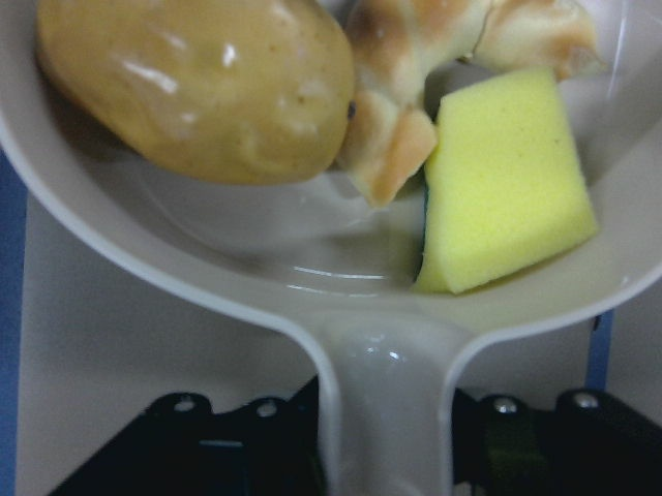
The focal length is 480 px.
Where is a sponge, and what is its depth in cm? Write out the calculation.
Position in the image: (509, 202)
Edges: (460, 89), (511, 273)
Size in pixels = sqrt((511 - 460)**2 + (273 - 89)**2) = 191 px
True size ~ 6.5 cm
Distance from the camera = focal length * true size / size in pixels = 480 * 6.5 / 191 = 16.3 cm
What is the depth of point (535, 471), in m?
0.087
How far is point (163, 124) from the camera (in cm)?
13.0
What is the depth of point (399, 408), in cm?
11.2
